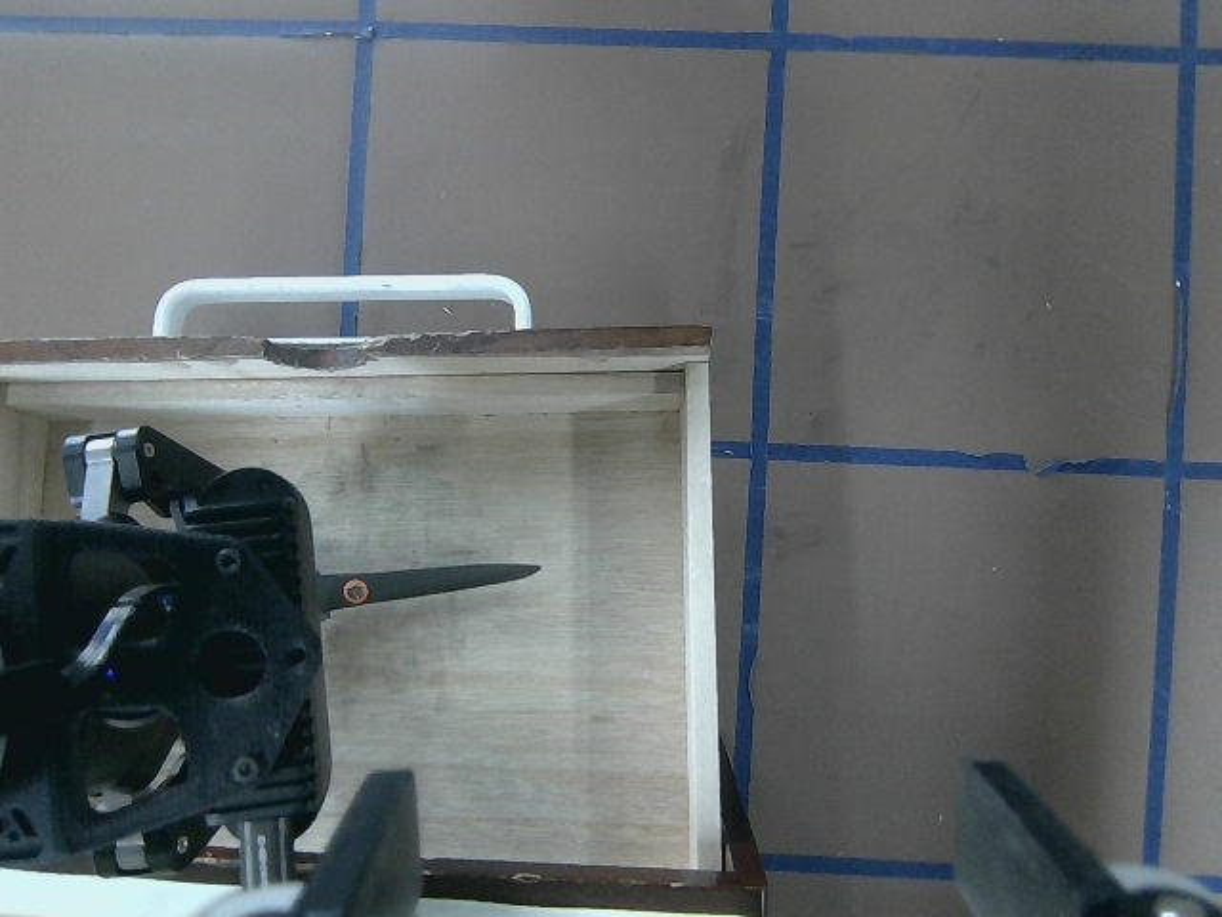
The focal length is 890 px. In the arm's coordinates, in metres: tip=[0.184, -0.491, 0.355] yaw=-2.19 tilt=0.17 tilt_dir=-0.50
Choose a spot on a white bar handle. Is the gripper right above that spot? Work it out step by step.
White bar handle: at (188, 295)
Going straight down, the gripper lands at: (658, 623)
Offset right in the picture ≈ -0.202 m
Offset up in the picture ≈ 0.147 m
Picture right, in the arm's axes = (cos(yaw), sin(yaw)) = (cos(-2.19), sin(-2.19)) = (-0.580, -0.814)
Picture up, in the arm's axes = (-sin(yaw), cos(yaw)) = (0.814, -0.580)
Move = offset right * picture right + offset up * picture up = -0.202 * (-0.580, -0.814) + 0.147 * (0.814, -0.580) = (0.237, 0.079) m
Goal = tip + move = (0.184, -0.491) + (0.237, 0.079) = (0.421, -0.412) m
Distance to move = sqrt(0.237^2 + 0.079^2) = 0.250 m
Lined up (within 0.02 m)? 0.250 >= 0.02, so no
